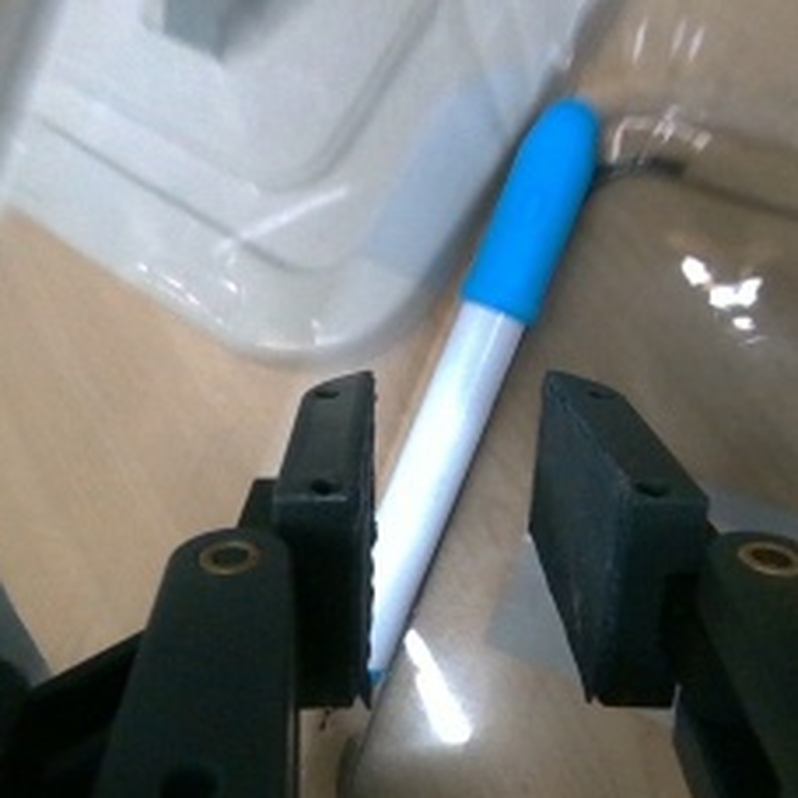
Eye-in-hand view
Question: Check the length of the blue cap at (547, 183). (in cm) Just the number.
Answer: 4.7

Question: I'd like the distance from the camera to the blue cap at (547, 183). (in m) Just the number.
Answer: 0.159

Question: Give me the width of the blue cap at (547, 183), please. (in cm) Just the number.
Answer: 1.6

